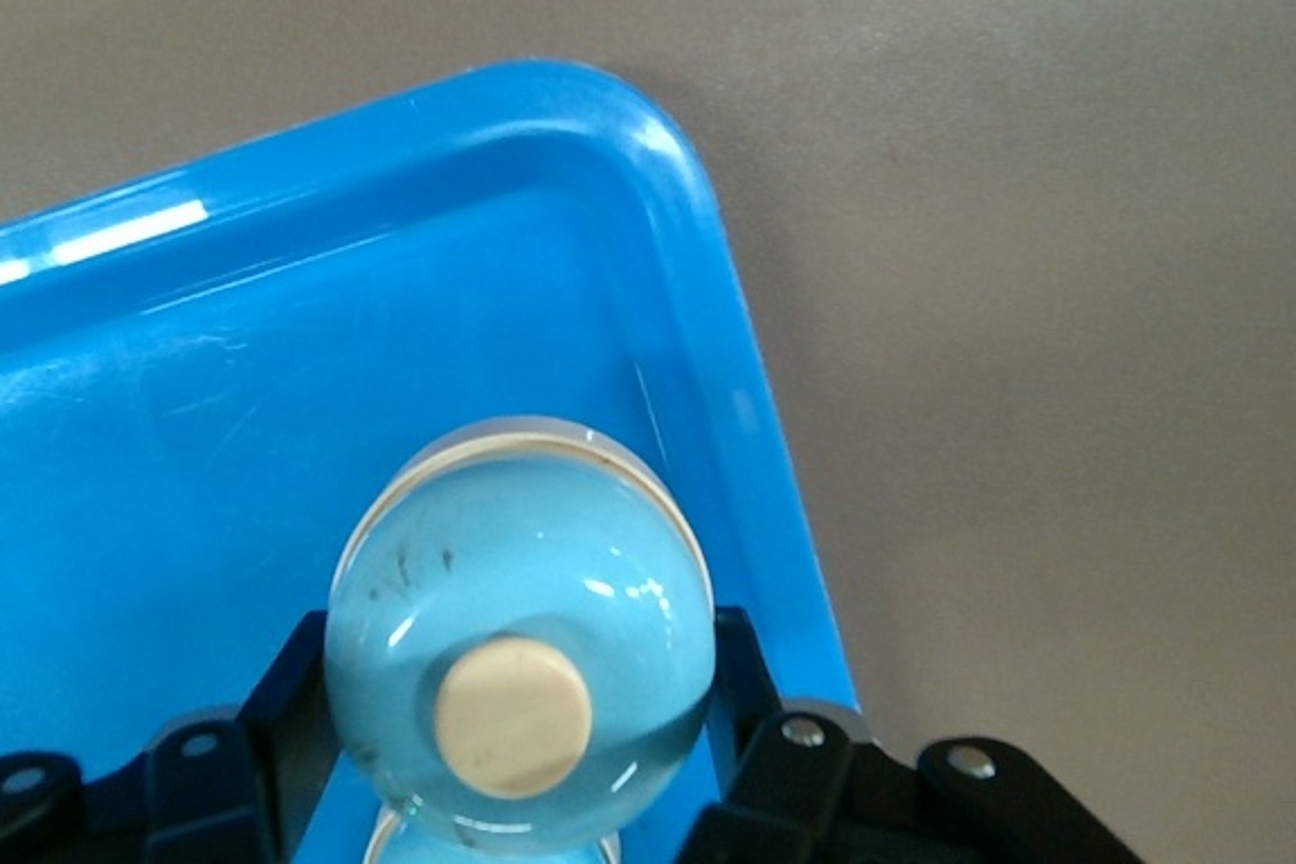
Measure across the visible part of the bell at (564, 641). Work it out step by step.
Actual size ≈ 5.7 cm
Edges: (327, 641), (712, 641)
Size in pixels = 712 - 327 = 385 px
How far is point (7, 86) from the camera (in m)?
0.20
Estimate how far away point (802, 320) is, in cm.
20.6
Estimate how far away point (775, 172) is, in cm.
20.1
